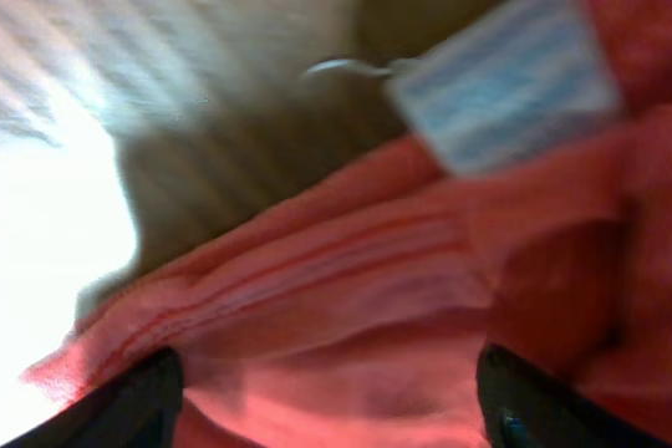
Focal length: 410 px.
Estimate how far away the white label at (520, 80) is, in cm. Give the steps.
True span ≈ 3.8 cm
Edges: (418, 132), (596, 43)
Span in pixels = √((596 − 418)² + (132 − 43)²) = 199 px
Distance from the camera = focal length × true span / span in pixels = 410 × 3.8 / 199 = 7.8 cm
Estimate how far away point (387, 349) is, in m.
0.103
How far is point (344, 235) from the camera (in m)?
0.088
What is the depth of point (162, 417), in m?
0.085
